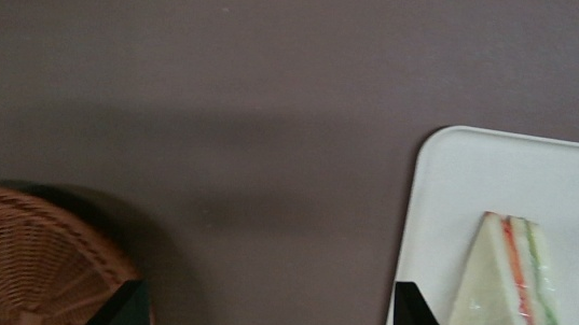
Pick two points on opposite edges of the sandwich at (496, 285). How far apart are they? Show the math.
True span ≈ 8.8 cm
Edges: (461, 274), (558, 305)
Span in pixels = √((558 - 461)² + (305 - 274)²) = 102 px
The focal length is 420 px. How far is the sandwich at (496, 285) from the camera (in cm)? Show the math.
Distance from the camera = focal length · true span / span in pixels = 420 · 8.8 / 102 = 36.2 cm
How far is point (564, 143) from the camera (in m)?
0.34
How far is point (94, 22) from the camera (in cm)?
37.8
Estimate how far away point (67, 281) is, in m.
0.40
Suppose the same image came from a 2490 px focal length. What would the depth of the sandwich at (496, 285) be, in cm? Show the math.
Distance from the camera = focal length · true span / span in pixels = 2490 · 8.8 / 102 = 214.8 cm
